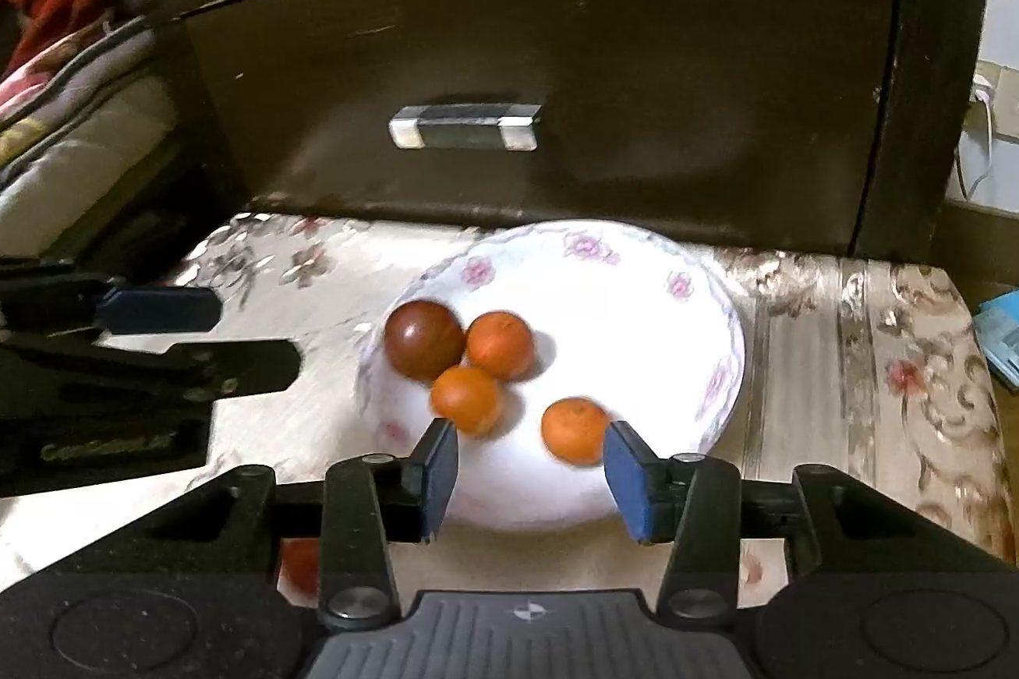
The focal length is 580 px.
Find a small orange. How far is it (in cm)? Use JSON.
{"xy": [467, 396], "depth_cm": 25.3}
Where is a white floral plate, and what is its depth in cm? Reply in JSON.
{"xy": [636, 329], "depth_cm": 29.0}
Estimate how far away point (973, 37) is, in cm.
19.1
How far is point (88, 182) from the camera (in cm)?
34.5
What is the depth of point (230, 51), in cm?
34.1
